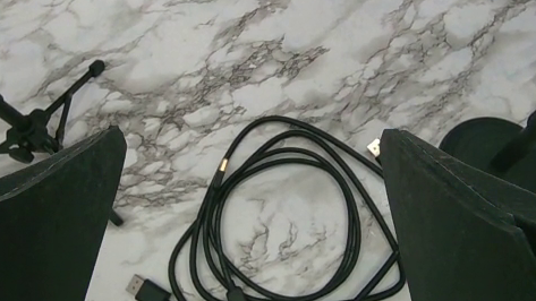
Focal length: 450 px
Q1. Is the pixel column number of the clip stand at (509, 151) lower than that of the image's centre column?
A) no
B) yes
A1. A

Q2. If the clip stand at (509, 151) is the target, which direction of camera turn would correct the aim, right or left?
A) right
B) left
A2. A

